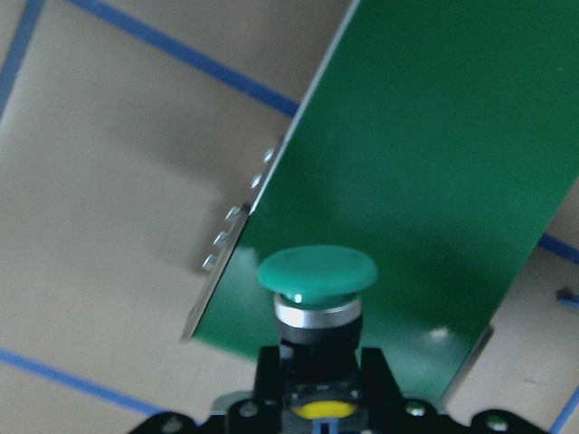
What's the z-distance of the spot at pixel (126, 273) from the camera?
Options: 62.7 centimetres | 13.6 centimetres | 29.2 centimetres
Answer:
29.2 centimetres
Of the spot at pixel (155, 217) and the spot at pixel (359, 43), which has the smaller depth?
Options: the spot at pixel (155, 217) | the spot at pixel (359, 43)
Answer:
the spot at pixel (359, 43)
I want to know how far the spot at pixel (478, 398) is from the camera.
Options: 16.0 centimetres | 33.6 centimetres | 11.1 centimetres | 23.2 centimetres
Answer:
33.6 centimetres
